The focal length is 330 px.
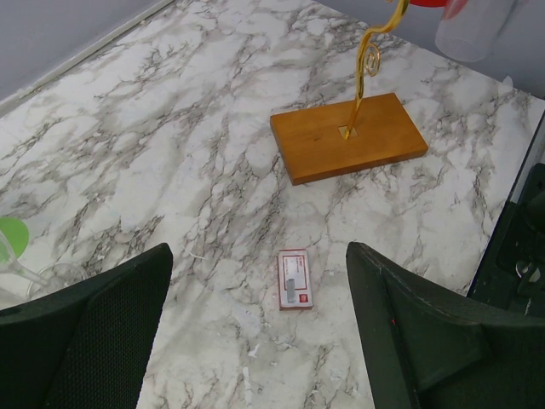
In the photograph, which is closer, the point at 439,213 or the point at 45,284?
the point at 45,284

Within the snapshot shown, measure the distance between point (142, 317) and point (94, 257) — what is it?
0.351m

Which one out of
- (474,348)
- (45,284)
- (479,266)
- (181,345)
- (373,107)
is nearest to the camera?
(474,348)

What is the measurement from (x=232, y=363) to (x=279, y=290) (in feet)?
0.309

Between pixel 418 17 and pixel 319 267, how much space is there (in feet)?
1.791

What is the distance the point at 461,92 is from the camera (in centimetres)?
57.9

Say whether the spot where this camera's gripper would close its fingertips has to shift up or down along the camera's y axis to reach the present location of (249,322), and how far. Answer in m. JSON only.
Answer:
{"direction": "down", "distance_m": 0.112}

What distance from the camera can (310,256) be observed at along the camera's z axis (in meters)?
0.425

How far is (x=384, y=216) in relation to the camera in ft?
1.497

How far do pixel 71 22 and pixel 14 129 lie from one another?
0.699 feet

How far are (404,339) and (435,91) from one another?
0.597 meters

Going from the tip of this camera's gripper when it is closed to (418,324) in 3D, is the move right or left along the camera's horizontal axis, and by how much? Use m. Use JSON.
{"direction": "right", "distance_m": 0.041}

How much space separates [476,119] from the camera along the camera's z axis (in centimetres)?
54.9

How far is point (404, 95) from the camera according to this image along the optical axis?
0.570m

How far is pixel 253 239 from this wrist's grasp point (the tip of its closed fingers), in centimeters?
28.6

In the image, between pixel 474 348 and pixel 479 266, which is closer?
pixel 474 348

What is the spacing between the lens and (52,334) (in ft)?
0.222

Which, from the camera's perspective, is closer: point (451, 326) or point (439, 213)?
point (451, 326)

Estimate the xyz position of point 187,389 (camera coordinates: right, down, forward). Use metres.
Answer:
(-0.093, 0.190, 0.349)

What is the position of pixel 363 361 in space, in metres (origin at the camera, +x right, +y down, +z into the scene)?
(0.097, 0.169, 0.368)

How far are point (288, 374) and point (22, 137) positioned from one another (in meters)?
0.509

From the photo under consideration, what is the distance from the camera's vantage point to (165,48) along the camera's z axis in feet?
1.992

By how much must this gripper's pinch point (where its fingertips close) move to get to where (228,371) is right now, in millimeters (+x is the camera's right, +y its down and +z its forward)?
(-44, 157, 210)

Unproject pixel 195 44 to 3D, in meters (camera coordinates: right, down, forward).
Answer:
(-0.149, -0.304, 0.615)

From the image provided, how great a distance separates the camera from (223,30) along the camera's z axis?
637 millimetres

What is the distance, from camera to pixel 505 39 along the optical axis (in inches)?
23.23

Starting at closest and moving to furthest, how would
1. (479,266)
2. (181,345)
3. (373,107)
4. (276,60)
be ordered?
(181,345) < (479,266) < (373,107) < (276,60)
